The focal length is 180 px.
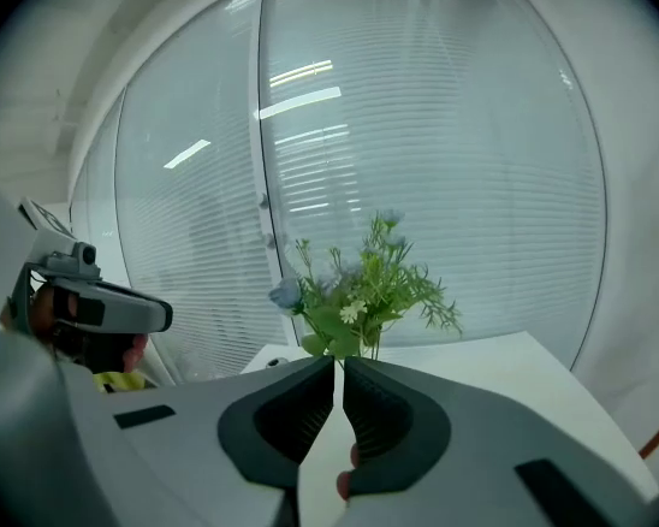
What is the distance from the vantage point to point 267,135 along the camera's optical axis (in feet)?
1.41

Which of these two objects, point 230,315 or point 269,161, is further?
point 230,315

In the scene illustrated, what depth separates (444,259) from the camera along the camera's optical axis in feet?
1.25

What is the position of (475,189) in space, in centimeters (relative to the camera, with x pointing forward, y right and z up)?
(33.3, 33.5, 17.6)

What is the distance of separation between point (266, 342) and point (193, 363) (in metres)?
0.62

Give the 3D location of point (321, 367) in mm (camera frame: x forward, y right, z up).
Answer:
(90, -5, -56)

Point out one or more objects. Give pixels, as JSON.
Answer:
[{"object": "vase flowers", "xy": [362, 291]}]

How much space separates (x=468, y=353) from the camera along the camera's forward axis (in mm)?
346

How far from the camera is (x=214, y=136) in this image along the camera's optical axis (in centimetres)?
46.5

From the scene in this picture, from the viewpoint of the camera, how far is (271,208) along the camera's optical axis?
461 millimetres

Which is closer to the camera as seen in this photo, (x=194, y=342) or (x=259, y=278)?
(x=259, y=278)

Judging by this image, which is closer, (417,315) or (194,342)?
(417,315)

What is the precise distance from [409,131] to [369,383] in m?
0.48

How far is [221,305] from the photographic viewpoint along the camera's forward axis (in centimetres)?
59.0

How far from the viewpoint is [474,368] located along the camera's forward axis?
0.30 metres

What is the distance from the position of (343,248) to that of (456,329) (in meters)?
0.37

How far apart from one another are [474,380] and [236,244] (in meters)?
0.70

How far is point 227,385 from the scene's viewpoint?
6.2 centimetres
